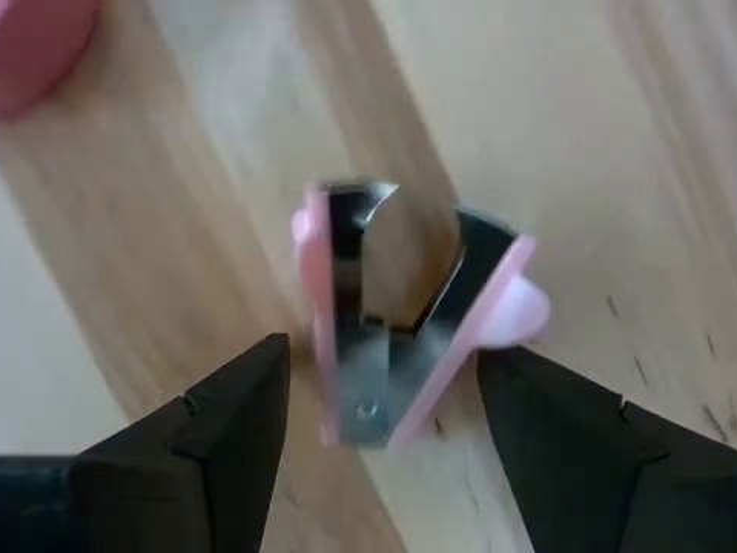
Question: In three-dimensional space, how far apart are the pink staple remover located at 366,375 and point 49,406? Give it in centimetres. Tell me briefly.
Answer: approx 7.4 cm

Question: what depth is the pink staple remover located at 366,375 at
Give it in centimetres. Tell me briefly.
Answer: Estimated at 9.8 cm.

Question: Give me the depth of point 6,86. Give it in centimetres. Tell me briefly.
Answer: Looks like 9.2 cm.

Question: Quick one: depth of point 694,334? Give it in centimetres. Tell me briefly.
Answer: Estimated at 13.0 cm.

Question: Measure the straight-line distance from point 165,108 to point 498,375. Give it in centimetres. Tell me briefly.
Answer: Approximately 9.1 cm.

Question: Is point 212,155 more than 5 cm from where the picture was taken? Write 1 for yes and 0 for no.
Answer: 1

